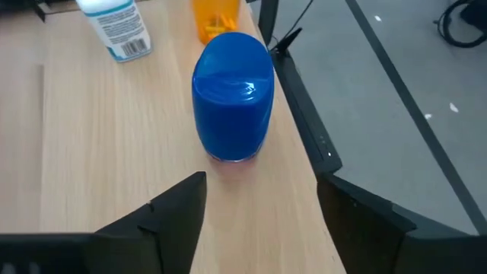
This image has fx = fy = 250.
the blue-lidded bottle left/right of gripper: left
Up or down in image to aim the fingers at the blue-lidded bottle: up
the blue-lidded bottle distance from lens: 112 mm
